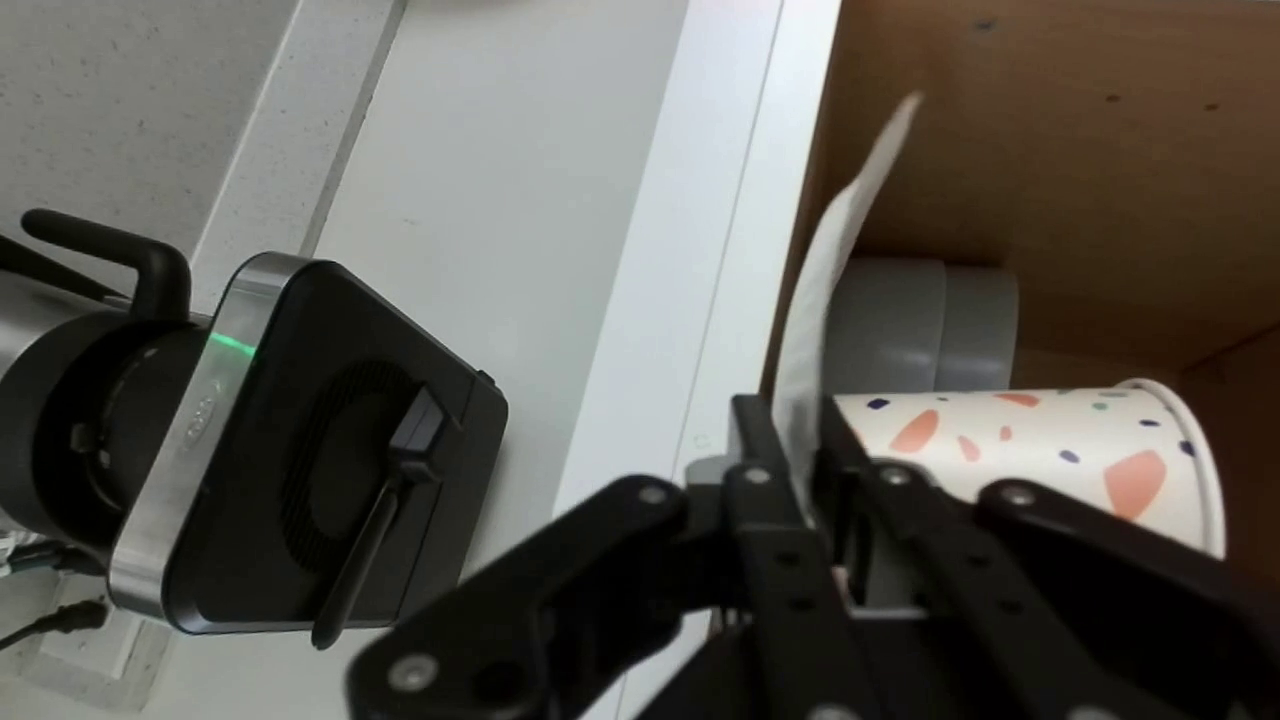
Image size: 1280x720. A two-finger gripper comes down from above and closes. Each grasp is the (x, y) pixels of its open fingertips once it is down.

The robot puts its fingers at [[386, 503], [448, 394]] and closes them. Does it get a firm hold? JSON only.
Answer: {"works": true}

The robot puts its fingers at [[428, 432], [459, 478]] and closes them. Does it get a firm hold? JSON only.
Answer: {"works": false, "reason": "finger_hits_object"}

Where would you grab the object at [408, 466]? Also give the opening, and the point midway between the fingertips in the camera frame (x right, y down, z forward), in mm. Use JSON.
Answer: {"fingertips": [[374, 490], [456, 401]], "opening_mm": 85, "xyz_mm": [-131, 46, 425]}

